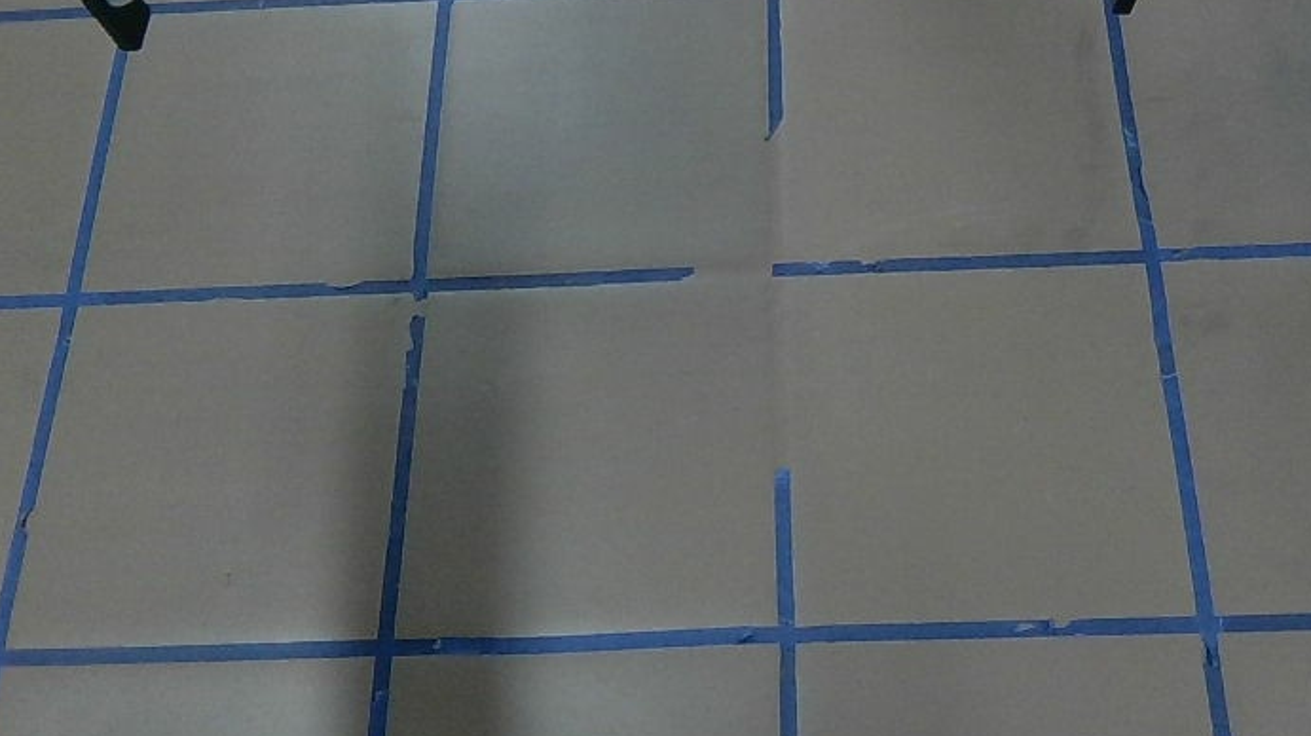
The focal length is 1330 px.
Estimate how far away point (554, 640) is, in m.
0.791
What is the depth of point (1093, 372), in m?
0.841
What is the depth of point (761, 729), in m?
0.765
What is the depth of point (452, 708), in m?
0.774
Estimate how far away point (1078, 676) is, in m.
0.766
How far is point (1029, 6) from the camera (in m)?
0.955
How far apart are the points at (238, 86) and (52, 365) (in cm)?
23.6
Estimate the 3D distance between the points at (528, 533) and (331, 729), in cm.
15.8
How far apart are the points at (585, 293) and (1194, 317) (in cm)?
39.9
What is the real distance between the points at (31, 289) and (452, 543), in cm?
35.8
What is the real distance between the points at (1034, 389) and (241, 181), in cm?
56.6
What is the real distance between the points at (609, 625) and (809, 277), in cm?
25.6
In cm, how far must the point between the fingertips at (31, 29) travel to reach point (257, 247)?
37.7
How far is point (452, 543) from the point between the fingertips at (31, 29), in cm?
39.5
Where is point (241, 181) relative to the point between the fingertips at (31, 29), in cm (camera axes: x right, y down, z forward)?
-6.4, 3.0, 39.3
